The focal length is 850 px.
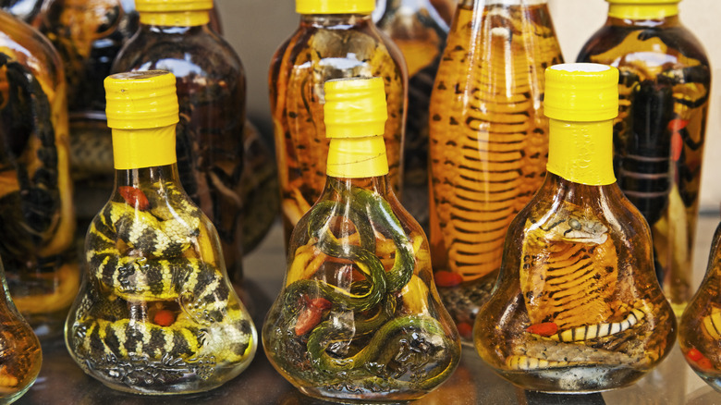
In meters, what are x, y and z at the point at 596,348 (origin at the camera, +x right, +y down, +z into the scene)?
(0.12, 0.08, 0.44)

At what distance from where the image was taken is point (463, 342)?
1.73 feet

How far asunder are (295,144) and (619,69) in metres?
0.20

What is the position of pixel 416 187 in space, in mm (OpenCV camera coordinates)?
(42, -11, 638)

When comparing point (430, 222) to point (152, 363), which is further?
point (430, 222)

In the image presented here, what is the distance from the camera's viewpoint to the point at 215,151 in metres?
0.54

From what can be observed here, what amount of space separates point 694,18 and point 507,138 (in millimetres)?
338

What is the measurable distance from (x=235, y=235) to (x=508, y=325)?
21cm

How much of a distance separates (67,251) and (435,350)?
26cm

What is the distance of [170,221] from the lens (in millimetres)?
456

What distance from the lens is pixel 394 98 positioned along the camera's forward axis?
0.52 meters

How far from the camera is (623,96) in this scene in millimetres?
503

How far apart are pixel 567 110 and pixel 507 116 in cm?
8

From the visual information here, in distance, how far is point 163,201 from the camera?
46 centimetres

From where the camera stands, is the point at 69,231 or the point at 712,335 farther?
the point at 69,231

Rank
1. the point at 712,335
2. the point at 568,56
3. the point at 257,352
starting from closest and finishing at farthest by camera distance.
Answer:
1. the point at 712,335
2. the point at 257,352
3. the point at 568,56

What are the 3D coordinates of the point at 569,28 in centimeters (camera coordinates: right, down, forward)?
(19, -16, 77)

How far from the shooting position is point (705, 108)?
1.70 ft

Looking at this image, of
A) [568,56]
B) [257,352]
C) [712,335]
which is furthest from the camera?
[568,56]

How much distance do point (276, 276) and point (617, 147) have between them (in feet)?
0.89

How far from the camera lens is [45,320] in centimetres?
54

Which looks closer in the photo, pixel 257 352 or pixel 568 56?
pixel 257 352

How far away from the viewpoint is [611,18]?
0.52m
